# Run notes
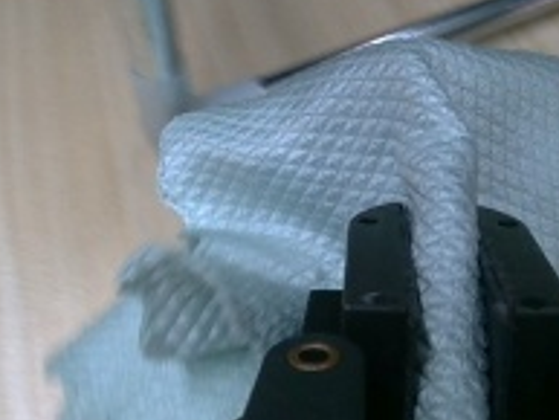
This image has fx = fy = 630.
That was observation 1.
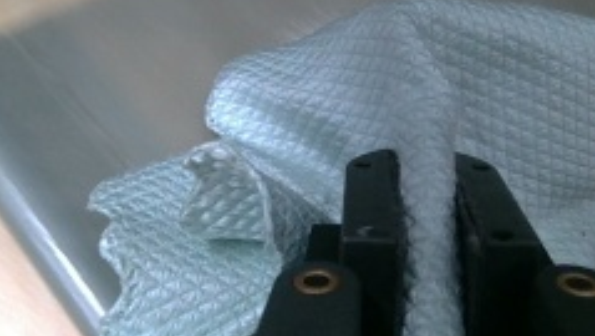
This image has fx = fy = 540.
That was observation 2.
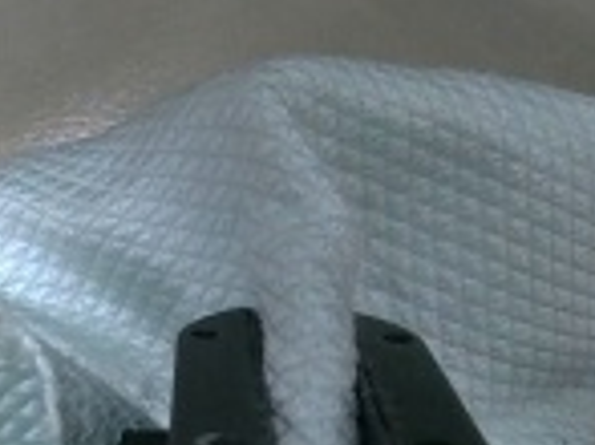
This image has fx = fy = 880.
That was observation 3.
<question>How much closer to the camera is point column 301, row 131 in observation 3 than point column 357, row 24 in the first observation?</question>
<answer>8.8 cm</answer>
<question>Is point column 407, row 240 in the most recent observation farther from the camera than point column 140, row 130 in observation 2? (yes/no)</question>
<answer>no</answer>
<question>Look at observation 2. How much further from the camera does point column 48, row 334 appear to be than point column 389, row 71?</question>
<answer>2.5 cm</answer>
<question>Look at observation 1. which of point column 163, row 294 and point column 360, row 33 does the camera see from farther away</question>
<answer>point column 360, row 33</answer>
